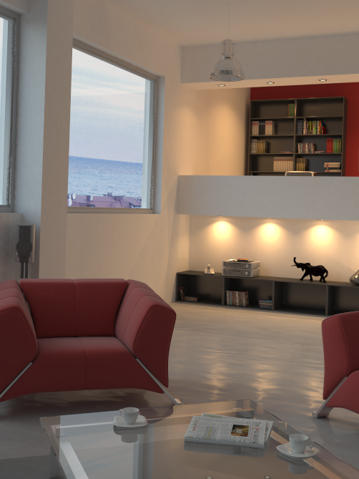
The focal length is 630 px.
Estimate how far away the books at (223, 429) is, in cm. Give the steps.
Endpoints: (188, 426), (269, 434)
True size ≈ 36.4 cm
Size in the image = √((269 − 188)² + (434 − 426)²) = 81 px
Depth = focal length × true size / size in the image = 630 × 36.4 / 81 = 283.1 cm
